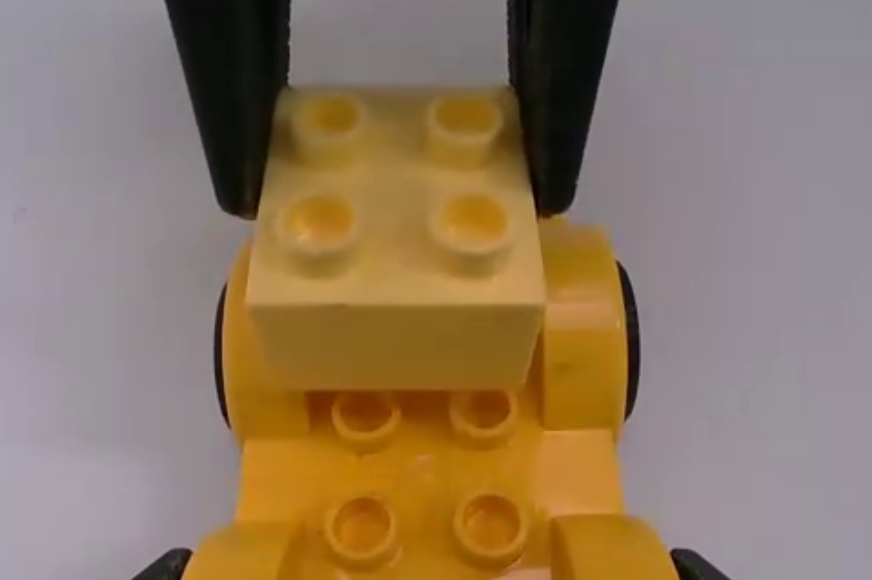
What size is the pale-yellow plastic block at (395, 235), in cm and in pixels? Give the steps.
Physical span: about 3.8 cm
Opposite edges: (395, 90), (395, 388)
Span in pixels = 388 - 90 = 298 px
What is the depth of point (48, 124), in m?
0.172
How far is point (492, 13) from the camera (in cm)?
18.9
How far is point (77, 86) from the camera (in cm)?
17.9
